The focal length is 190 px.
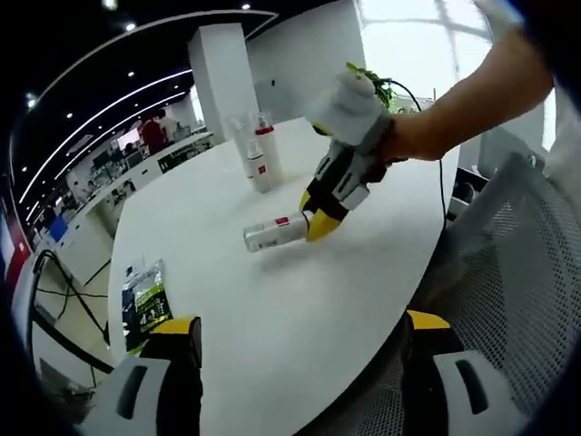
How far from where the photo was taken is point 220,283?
237 mm

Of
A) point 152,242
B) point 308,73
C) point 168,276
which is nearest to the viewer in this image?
point 168,276

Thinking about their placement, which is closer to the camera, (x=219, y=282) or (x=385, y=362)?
(x=385, y=362)

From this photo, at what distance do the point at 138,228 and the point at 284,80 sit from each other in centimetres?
324.6

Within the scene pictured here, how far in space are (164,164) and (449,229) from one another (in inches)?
160.89

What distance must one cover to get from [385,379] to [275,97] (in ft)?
12.123

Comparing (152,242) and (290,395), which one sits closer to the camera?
(290,395)

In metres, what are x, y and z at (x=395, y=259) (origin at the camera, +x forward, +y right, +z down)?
(0.222, 0.123, 0.037)

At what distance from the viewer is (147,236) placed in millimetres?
368

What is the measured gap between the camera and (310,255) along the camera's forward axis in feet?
0.828

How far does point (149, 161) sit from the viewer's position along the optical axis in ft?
6.132

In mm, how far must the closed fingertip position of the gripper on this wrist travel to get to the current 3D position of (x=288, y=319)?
78

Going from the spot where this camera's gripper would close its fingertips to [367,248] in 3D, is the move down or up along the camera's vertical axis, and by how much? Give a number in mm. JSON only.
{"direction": "up", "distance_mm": 26}

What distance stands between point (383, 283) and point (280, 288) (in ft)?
0.399

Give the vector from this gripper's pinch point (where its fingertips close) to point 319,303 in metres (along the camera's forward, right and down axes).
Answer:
(0.073, 0.024, 0.029)

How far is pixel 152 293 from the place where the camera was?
0.227 m

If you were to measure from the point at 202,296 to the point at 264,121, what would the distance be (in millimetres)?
355

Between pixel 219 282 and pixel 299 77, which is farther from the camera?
pixel 299 77

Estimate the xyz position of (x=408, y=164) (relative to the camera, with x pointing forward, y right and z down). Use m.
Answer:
(0.428, 0.287, -0.173)

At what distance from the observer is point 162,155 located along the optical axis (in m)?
1.808

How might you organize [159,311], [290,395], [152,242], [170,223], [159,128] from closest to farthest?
[290,395] → [159,311] → [152,242] → [170,223] → [159,128]

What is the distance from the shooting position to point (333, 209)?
0.216 metres

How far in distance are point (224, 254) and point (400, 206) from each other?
30.4 cm

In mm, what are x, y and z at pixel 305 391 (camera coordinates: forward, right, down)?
(127, 5, 143)

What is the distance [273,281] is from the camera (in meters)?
0.229

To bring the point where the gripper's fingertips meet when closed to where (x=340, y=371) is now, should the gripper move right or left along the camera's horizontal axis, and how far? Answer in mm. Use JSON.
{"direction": "right", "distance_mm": 40}

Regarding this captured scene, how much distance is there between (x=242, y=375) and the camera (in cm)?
14.2
